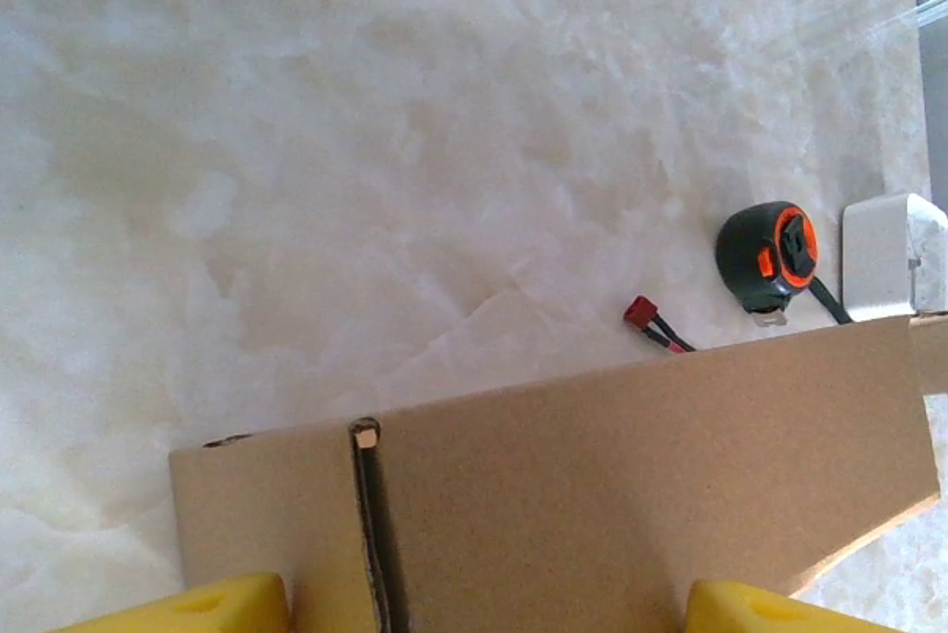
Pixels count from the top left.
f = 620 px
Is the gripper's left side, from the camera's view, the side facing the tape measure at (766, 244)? No.
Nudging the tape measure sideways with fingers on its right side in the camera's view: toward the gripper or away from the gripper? Toward the gripper.
